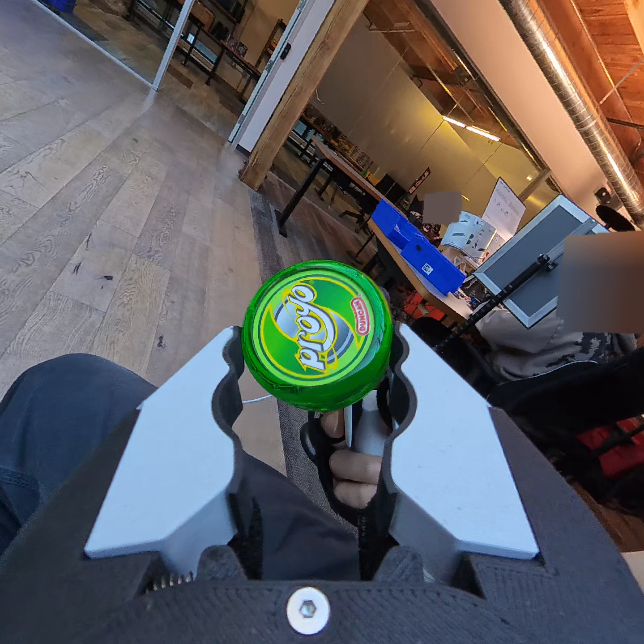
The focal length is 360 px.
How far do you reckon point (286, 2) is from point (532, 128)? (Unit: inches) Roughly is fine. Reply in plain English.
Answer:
From point (286, 2) to point (532, 128) it is 149 inches.
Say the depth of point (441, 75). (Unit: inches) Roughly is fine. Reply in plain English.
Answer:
The z-distance from the camera to point (441, 75) is 188 inches.
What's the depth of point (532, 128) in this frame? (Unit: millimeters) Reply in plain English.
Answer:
The range from the camera to point (532, 128) is 5259 millimeters.
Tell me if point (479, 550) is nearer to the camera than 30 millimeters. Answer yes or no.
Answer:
No
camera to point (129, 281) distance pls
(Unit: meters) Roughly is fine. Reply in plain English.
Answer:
The estimated depth of point (129, 281) from the camera is 1.41 meters.
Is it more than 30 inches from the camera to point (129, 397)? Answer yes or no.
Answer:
No
